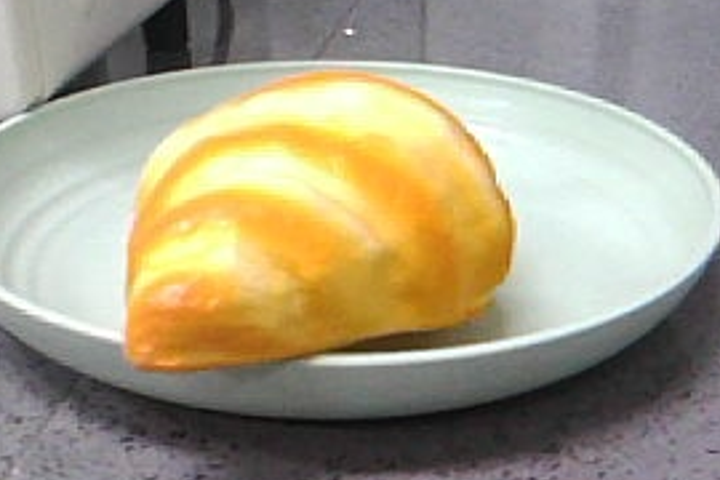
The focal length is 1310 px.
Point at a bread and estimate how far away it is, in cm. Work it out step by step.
Pixel: (326, 212)
Edges: (130, 248), (493, 176)
Size in pixels = sqrt((493 - 130)^2 + (248 - 176)^2) = 370 px
Physical size ≈ 7.6 cm
Depth = focal length * physical size / size in pixels = 1310 * 7.6 / 370 = 26.9 cm
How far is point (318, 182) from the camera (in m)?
0.254
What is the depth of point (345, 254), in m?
0.249
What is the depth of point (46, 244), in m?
0.342
